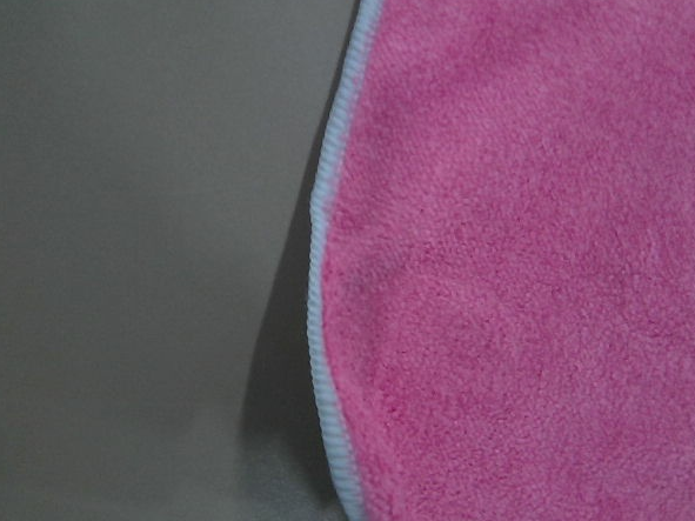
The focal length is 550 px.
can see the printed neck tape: no
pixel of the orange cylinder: not in the image
the point at 60,39 ↔ the towel @ 535,244 distance: 15.0 cm
